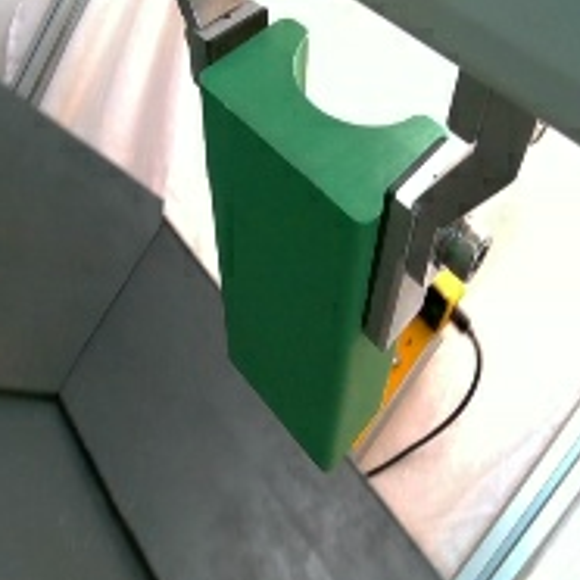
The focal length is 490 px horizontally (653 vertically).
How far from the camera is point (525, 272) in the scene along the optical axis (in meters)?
0.56

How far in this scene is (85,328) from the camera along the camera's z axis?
1.661 ft

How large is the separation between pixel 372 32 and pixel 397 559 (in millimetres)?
539

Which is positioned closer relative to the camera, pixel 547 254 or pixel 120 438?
pixel 120 438

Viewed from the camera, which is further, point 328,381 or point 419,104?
point 419,104

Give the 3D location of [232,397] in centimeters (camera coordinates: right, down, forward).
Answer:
(-6.0, 8.4, 50.4)

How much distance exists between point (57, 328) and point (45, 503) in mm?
143

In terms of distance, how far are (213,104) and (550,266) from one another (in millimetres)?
524

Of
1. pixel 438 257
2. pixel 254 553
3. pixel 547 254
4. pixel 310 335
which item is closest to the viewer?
pixel 438 257

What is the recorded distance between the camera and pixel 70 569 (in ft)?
1.15

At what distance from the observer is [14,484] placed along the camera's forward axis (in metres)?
0.37

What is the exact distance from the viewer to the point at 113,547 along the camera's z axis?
398mm

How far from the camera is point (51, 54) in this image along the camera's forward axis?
895 millimetres

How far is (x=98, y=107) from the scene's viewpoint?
0.86 m

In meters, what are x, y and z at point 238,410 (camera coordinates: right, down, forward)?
(-0.053, 0.093, 0.497)

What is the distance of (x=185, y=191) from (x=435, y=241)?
0.68 meters

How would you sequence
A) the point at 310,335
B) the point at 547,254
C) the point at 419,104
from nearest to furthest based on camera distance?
the point at 310,335, the point at 547,254, the point at 419,104

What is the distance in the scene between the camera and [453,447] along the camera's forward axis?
0.55 m

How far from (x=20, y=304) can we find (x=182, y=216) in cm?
33.1

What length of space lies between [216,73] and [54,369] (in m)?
0.41

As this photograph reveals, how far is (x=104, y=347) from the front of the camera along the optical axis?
509 millimetres

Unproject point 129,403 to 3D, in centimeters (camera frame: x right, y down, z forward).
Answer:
(-16.0, 8.5, 47.8)

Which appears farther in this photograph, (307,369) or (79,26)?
(79,26)
